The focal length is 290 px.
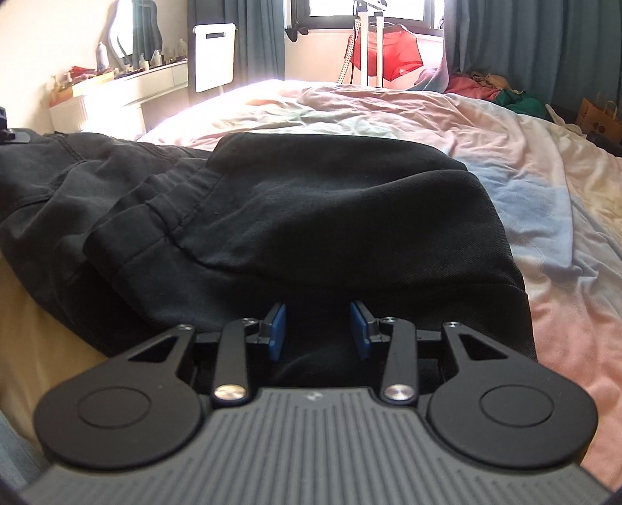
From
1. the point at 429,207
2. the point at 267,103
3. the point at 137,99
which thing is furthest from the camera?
the point at 137,99

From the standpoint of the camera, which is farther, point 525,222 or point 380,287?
point 525,222

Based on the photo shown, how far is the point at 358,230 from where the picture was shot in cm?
17.4

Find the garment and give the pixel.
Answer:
[330, 217]

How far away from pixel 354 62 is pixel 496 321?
1459 mm

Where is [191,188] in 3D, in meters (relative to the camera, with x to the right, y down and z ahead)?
(-0.102, -0.042, 0.218)

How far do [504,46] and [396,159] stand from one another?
1.707m

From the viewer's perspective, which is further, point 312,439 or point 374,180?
point 374,180

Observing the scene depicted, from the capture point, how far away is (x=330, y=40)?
152.3cm

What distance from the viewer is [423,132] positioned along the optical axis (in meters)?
0.484

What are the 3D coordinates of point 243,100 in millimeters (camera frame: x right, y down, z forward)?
(-171, -327, 603)

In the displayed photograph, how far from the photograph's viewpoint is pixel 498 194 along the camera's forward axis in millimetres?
312

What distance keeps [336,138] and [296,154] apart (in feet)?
0.140

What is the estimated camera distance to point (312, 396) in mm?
56

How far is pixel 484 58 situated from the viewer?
122.2 cm

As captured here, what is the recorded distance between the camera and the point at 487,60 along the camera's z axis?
4.021ft

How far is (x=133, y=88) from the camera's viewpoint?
1037 mm

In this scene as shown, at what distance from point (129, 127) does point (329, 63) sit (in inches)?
49.18
